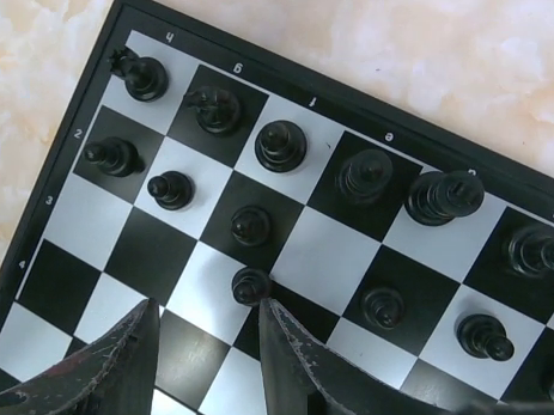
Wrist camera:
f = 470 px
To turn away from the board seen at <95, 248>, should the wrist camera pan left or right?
Right.
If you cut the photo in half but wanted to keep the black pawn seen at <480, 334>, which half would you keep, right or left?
Right.
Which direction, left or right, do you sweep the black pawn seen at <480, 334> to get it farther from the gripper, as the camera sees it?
Right.
